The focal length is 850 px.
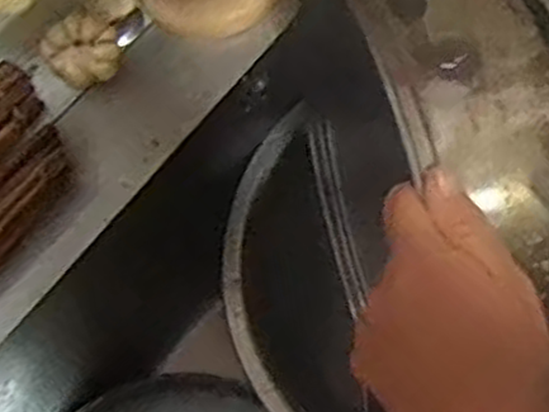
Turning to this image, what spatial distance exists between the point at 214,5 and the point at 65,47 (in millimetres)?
94

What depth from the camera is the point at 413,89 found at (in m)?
0.35

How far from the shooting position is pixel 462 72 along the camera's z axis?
362 mm

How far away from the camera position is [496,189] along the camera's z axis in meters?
0.35

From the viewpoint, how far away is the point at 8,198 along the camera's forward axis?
491 mm

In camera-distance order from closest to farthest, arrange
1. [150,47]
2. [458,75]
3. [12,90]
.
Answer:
[458,75]
[12,90]
[150,47]

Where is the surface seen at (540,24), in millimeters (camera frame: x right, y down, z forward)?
(121, -82, 374)

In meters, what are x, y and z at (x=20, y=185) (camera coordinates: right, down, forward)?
(-0.143, -0.012, 0.492)

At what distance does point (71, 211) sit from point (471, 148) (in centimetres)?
25.1

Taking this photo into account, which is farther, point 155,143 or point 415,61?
point 155,143

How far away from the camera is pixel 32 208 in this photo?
0.50 metres

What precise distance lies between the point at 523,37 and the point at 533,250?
0.10 metres

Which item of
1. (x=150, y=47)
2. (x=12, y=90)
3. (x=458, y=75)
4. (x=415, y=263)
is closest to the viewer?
(x=415, y=263)

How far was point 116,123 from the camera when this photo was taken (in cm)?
53.1

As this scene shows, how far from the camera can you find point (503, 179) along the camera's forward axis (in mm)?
351

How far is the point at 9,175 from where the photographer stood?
491mm

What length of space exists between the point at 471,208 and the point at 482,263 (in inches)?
0.89

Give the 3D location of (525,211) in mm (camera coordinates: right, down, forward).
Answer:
(106, 2, 350)

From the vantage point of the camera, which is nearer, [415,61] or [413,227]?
[413,227]

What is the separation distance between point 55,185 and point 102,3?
4.83 inches

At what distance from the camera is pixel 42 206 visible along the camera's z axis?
498 mm

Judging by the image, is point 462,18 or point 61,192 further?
point 61,192
